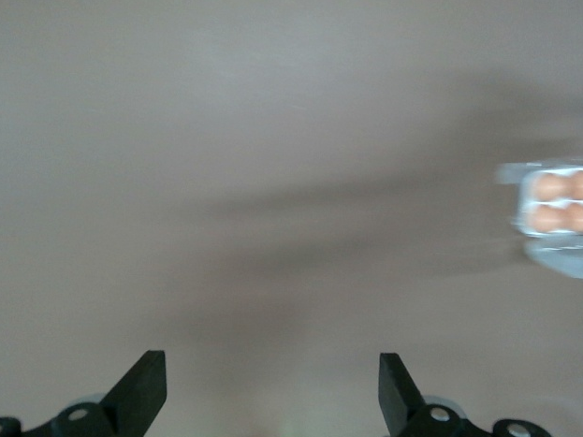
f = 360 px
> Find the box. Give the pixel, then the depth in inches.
(556, 202), 19.9 inches
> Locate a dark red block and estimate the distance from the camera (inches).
Dark red block not found.
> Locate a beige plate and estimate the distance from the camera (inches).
Can't see any beige plate.
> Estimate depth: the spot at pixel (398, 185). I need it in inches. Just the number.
20.9
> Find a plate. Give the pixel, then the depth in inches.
Not in the image.
